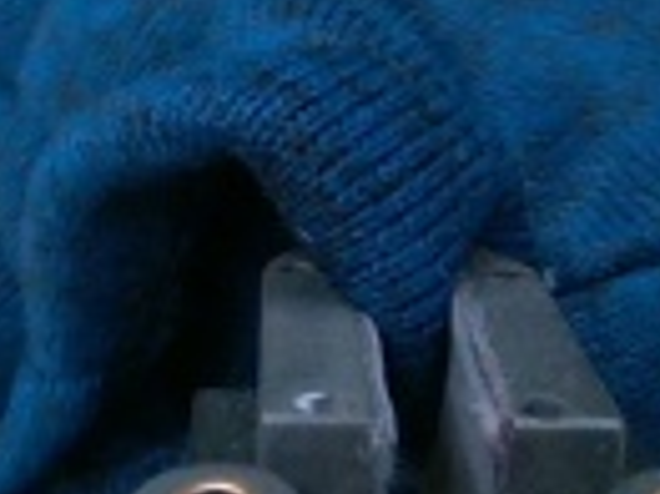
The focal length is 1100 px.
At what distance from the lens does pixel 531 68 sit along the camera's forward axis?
120 mm

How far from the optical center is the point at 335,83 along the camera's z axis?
0.10 metres

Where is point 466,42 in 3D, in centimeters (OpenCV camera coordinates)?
(1.4, -2.2, 11.7)

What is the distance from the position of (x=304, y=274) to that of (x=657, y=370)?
37mm

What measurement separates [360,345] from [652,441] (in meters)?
0.04

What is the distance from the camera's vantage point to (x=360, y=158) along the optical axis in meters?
0.10

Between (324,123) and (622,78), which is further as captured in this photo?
(622,78)

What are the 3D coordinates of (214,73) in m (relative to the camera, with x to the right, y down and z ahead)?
(-0.010, -0.016, 0.098)

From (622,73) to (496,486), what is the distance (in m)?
0.07

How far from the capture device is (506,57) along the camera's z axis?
0.391 feet

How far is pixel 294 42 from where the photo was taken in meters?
0.10

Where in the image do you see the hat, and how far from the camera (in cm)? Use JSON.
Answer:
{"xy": [622, 73], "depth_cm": 12.6}

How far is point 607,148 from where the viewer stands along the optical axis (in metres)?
0.12

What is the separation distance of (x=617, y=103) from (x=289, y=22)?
0.04 m

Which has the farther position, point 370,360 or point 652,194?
point 652,194

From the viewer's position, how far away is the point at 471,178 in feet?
0.34

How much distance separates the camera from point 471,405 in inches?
3.32
